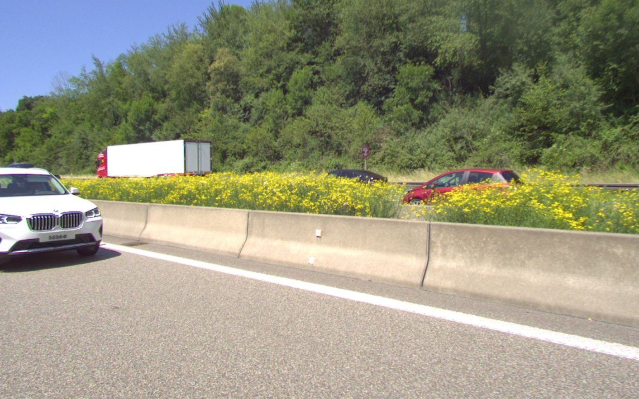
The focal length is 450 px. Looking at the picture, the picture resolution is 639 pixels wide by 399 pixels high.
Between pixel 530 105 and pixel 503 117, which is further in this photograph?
pixel 503 117

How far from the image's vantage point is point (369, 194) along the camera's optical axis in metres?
7.40

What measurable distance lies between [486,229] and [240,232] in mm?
4383

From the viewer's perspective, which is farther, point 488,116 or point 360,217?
point 488,116

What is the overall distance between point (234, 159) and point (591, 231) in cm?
4791

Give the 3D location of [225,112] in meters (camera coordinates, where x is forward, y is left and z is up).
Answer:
(58.15, 12.41, 11.11)

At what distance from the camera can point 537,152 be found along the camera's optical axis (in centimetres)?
3066

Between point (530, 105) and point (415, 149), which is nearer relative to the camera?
point (530, 105)

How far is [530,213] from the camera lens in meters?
5.69

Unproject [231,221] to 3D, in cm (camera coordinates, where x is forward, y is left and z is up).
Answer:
(834, 162, -39)

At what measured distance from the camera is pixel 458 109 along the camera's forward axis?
3690 centimetres

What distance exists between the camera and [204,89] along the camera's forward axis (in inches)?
2848

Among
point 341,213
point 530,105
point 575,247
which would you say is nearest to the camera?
point 575,247

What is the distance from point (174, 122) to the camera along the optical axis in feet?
213

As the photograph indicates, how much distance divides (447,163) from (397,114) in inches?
265

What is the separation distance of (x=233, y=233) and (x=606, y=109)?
31339mm

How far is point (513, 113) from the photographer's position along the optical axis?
106 feet

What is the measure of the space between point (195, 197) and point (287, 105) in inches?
1819

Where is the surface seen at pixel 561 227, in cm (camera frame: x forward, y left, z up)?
(520, -272, -31)

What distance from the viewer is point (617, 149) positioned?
28.5m

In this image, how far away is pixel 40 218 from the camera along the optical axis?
27.5 ft

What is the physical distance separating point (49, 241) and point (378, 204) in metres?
6.40

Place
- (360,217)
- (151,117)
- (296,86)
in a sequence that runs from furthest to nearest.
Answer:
1. (151,117)
2. (296,86)
3. (360,217)
